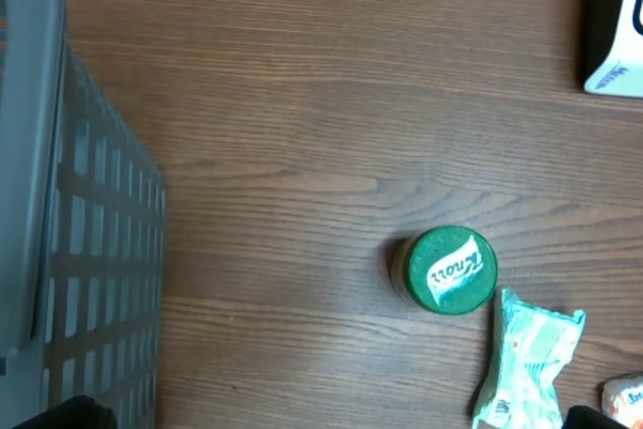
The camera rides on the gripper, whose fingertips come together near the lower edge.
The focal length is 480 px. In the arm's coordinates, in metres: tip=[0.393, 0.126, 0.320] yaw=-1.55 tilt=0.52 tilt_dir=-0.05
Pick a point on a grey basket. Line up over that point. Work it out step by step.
Grey basket: at (13, 188)
Spot straight below the gripper: (313, 319)
Error right in the image ≈ -0.098 m
Error up in the image ≈ 0.057 m
Image right, in the arm's axes = (cos(yaw), sin(yaw)) = (cos(-1.55), sin(-1.55)) = (0.021, -1.000)
Image up, in the arm's axes = (-sin(yaw), cos(yaw)) = (1.000, 0.021)
Move = error right × image right + error up × image up = -0.098 × (0.021, -1.000) + 0.057 × (1.000, 0.021) = (0.055, 0.099) m
New position = tip + move = (0.393, 0.126) + (0.055, 0.099) = (0.448, 0.225) m
Distance to move = √(0.055² + 0.099²) = 0.113 m
Lined up to begin with (within 0.02 m)? 0.113 ≥ 0.02, so no
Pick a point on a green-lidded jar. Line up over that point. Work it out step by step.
Green-lidded jar: at (443, 266)
Spot straight below the gripper: (313, 319)
Error right in the image ≈ 0.091 m
Error up in the image ≈ 0.043 m
Image right, in the arm's axes = (cos(yaw), sin(yaw)) = (cos(-1.55), sin(-1.55)) = (0.021, -1.000)
Image up, in the arm's axes = (-sin(yaw), cos(yaw)) = (1.000, 0.021)
Move = error right × image right + error up × image up = 0.091 × (0.021, -1.000) + 0.043 × (1.000, 0.021) = (0.045, -0.090) m
New position = tip + move = (0.393, 0.126) + (0.045, -0.090) = (0.438, 0.036) m
Distance to move = √(0.045² + (-0.090)²) = 0.101 m
Lined up to begin with (within 0.02 m)? 0.101 ≥ 0.02, so no
